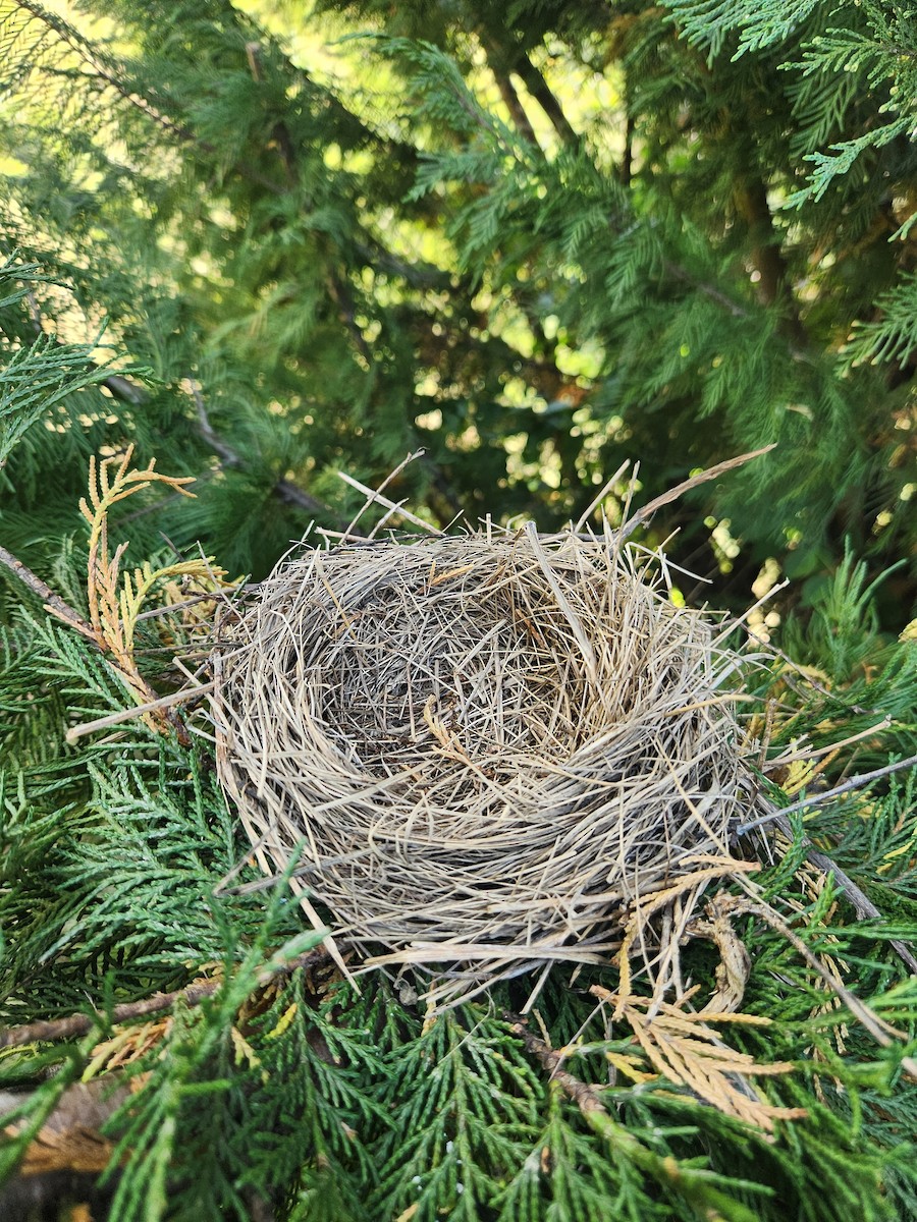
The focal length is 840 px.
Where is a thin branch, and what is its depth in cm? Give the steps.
Pixel: (686, 489)
Edges: (617, 532), (775, 442)
Apparent size = √((775 − 617)² + (532 − 442)²) = 182 px
Physical size ≈ 4.6 cm
Distance = focal length × physical size ÷ apparent size = 840 × 4.6 ÷ 182 = 21.2 cm
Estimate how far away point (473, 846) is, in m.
0.18
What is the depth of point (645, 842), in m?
0.17
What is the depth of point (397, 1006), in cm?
16.8
